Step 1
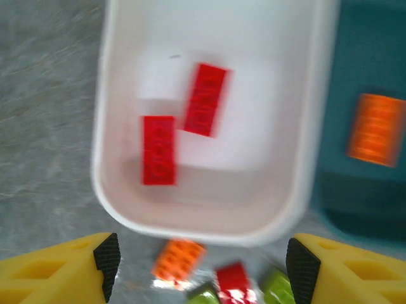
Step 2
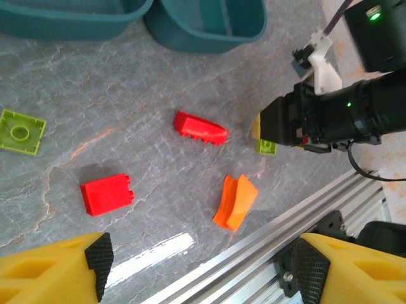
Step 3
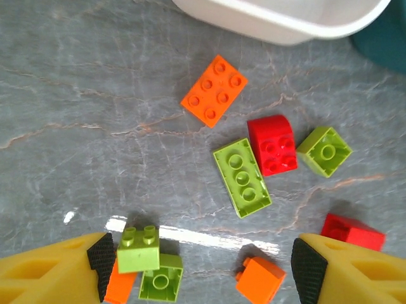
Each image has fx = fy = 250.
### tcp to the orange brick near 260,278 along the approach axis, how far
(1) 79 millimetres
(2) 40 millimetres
(1) 79 millimetres

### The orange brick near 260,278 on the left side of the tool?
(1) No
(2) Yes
(1) No

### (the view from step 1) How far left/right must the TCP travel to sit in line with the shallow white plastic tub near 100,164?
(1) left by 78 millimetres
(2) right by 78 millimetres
(1) left by 78 millimetres

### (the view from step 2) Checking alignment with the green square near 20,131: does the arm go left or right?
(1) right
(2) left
(2) left

